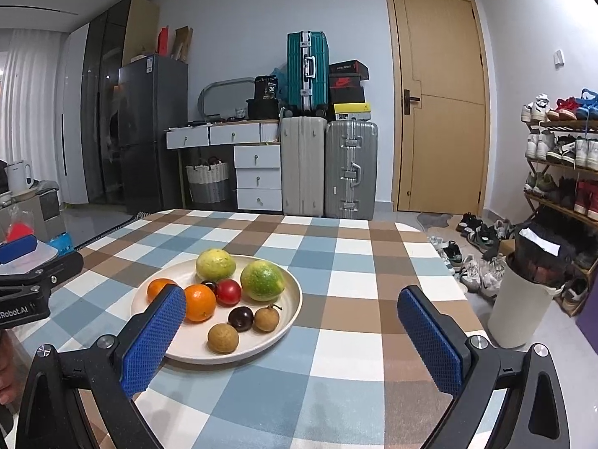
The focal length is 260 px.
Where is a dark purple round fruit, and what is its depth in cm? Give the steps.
Location: (241, 318)
Opposite edges: (232, 309), (251, 327)
Size in pixels = √((251 - 232)² + (327 - 309)²) = 26 px
Actual size ≈ 2.5 cm
Distance = focal length × actual size / size in pixels = 260 × 2.5 / 26 = 25.0 cm
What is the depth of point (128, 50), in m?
1.780
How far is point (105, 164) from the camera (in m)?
2.215
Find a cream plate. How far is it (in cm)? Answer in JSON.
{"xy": [187, 347], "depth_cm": 21.5}
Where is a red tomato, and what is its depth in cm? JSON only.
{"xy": [229, 290], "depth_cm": 28.2}
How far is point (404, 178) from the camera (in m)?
2.089
